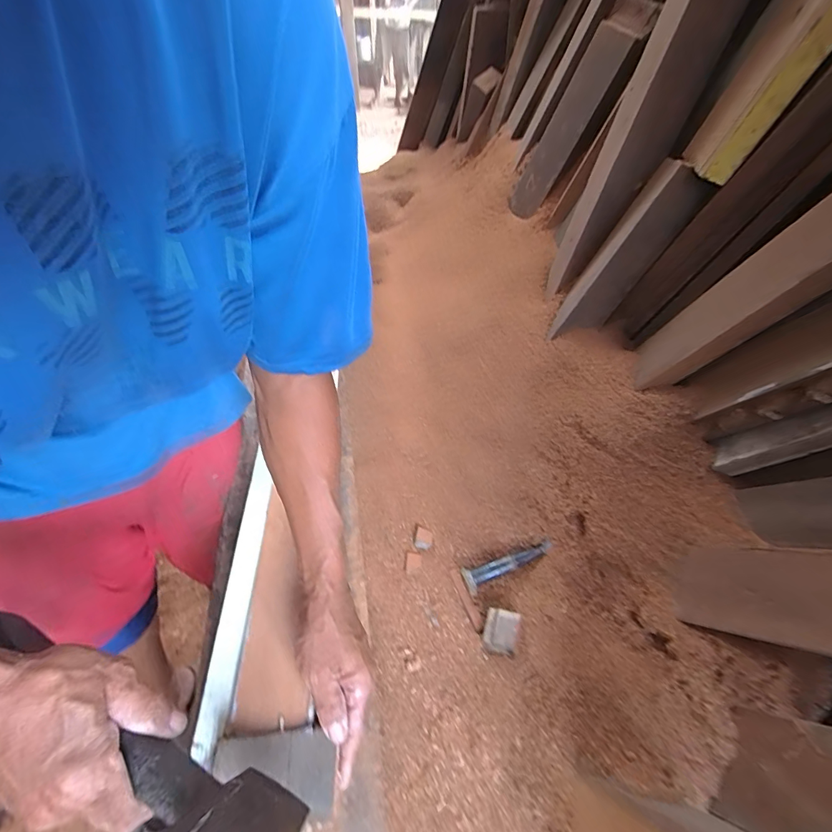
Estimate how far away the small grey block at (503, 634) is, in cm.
66.7
